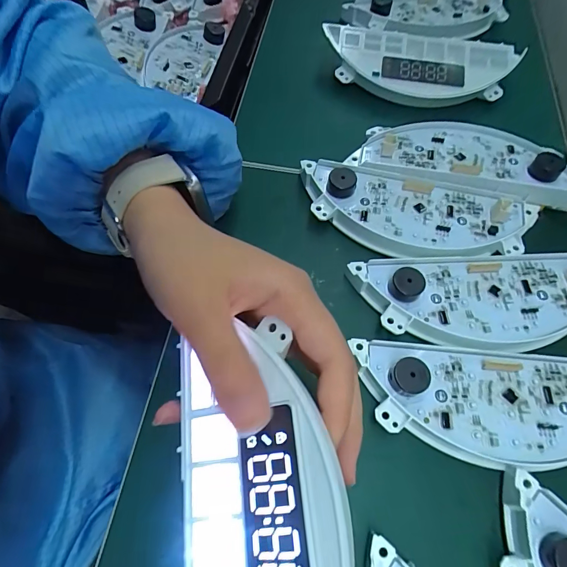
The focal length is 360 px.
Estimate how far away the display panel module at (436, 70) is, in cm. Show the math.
Endpoints: (321, 27), (527, 51)
True size ~ 19.3 cm
Apparent size = sqrt((527 - 321)**2 + (51 - 27)**2) = 207 px
Distance = focal length * true size / apparent size = 360 * 19.3 / 207 = 33.6 cm
